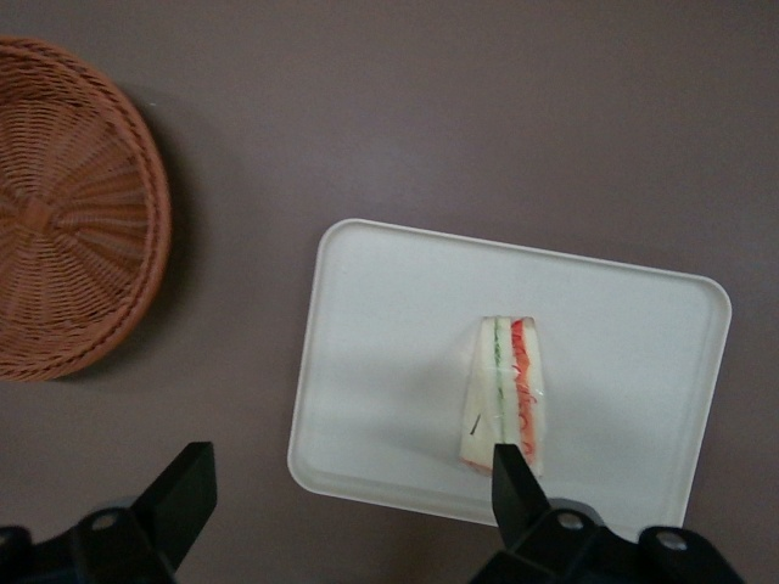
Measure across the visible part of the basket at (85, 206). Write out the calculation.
Physical size ≈ 25.2 cm
Edge pixels: (85, 63), (85, 365)
Size in the image = 365 − 63 = 302 px
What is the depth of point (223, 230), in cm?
45.0
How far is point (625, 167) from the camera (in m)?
0.427
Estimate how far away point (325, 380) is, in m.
0.455
